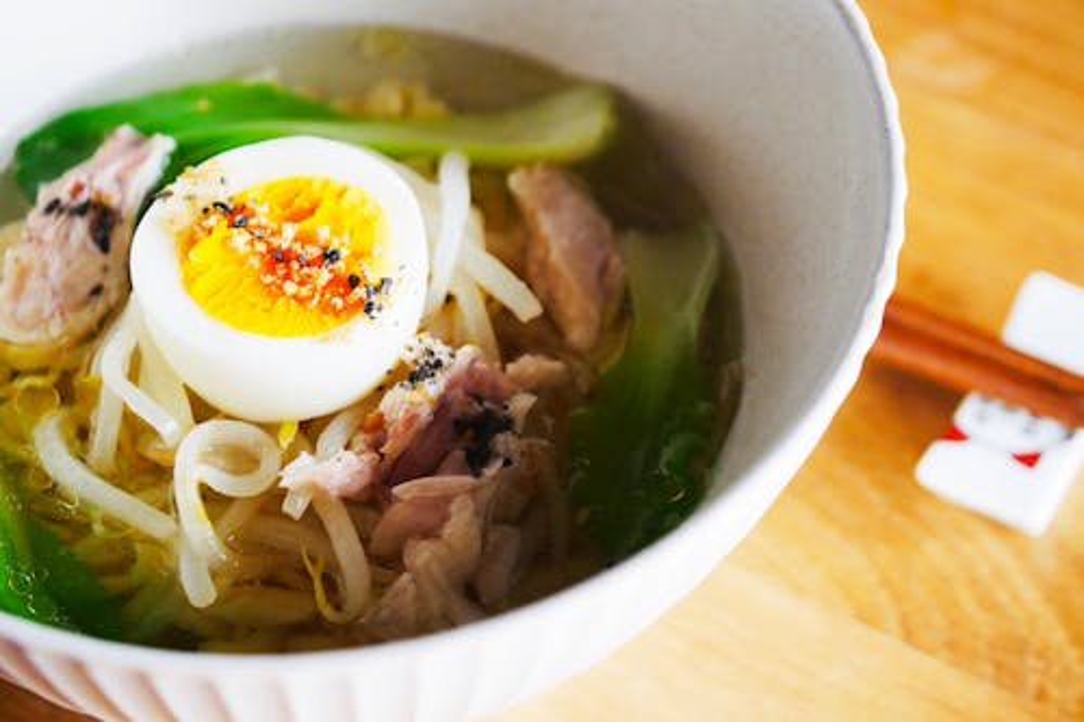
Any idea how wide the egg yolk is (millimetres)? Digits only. 31
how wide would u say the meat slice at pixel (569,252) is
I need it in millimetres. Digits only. 15
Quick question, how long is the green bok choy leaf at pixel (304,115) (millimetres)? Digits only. 105
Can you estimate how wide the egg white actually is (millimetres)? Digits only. 43
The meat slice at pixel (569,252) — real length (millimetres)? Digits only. 31
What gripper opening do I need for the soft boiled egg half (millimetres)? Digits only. 43
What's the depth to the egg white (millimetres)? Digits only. 306
